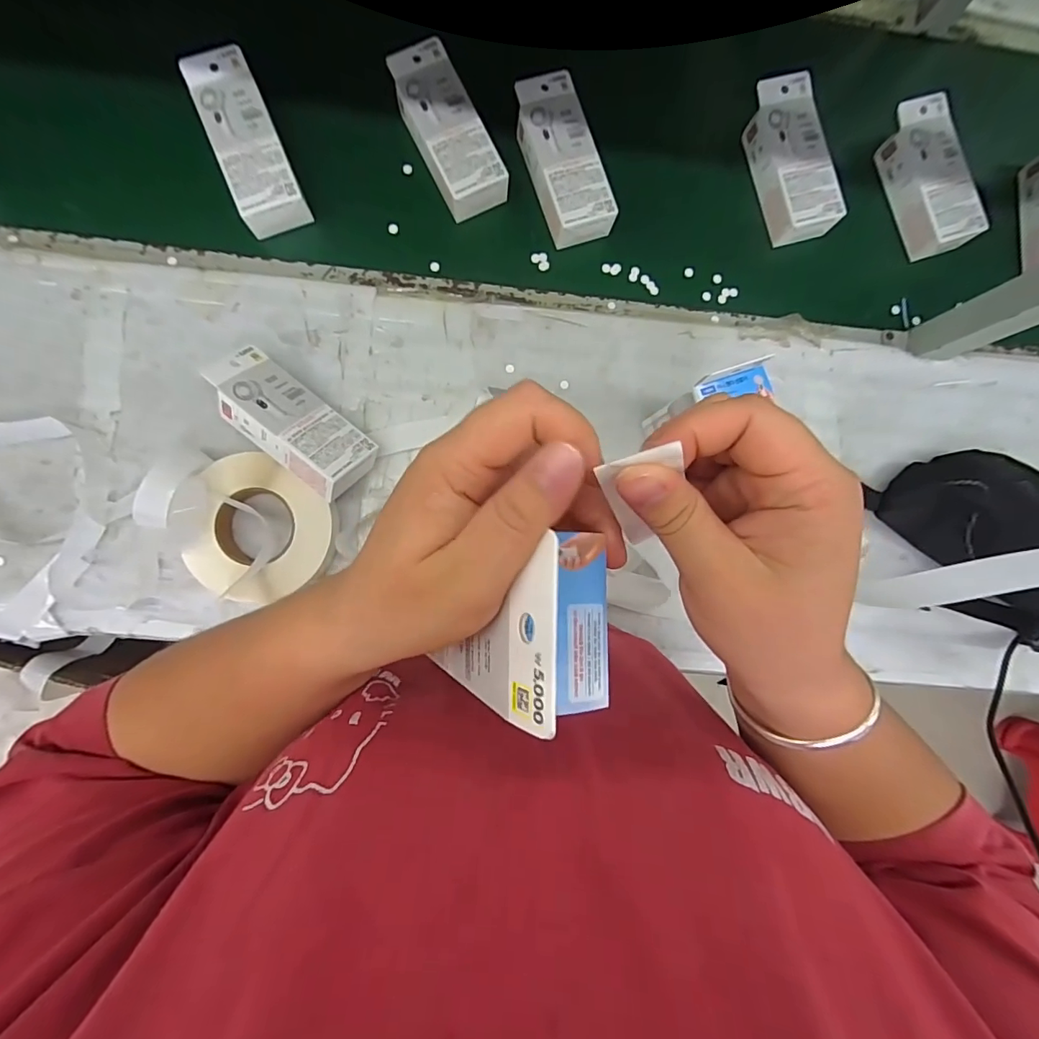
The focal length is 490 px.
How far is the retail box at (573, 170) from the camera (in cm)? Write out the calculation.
Endpoints: (533, 77), (591, 241)
Physical size ≈ 20.4 cm
Apparent size = √((591 − 533)² + (241 − 77)²) = 174 px
Distance = focal length × physical size / apparent size = 490 × 20.4 / 174 = 57.4 cm
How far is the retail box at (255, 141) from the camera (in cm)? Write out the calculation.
Endpoints: (205, 51), (283, 233)
Physical size ≈ 22.0 cm
Apparent size = √((283 − 205)² + (233 − 51)²) = 198 px
Distance = focal length × physical size / apparent size = 490 × 22.0 / 198 = 54.4 cm
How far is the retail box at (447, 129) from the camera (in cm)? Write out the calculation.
Endpoints: (404, 48), (487, 211)
Physical size ≈ 21.2 cm
Apparent size = √((487 − 404)² + (211 − 48)²) = 183 px
Distance = focal length × physical size / apparent size = 490 × 21.2 / 183 = 56.8 cm
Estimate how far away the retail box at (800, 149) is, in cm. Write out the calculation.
Endpoints: (767, 78), (812, 239)
Physical size ≈ 20.4 cm
Apparent size = √((812 − 767)² + (239 − 78)²) = 167 px
Distance = focal length × physical size / apparent size = 490 × 20.4 / 167 = 59.9 cm
